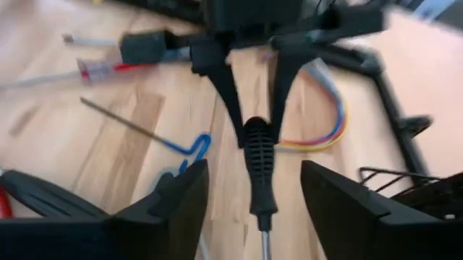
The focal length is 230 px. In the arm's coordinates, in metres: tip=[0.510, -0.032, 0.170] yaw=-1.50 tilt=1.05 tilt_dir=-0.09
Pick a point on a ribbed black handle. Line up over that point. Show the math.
Ribbed black handle: at (259, 152)
Where the gripper would land: (199, 248)
Error right in the image ~ 0.027 m
Error up in the image ~ 0.051 m
Image right, in the arm's axes = (cos(yaw), sin(yaw)) = (cos(-1.50), sin(-1.50)) = (0.071, -0.997)
Image up, in the arm's axes = (-sin(yaw), cos(yaw)) = (0.997, 0.071)
Move = error right * image right + error up * image up = 0.027 * (0.071, -0.997) + 0.051 * (0.997, 0.071) = (0.053, -0.023) m
New position = tip + move = (0.510, -0.032) + (0.053, -0.023) = (0.563, -0.055) m
Distance to move = sqrt(0.053**2 + (-0.023)**2) = 0.058 m
Lined up to begin with (within 0.02 m)? 0.058 >= 0.02, so no
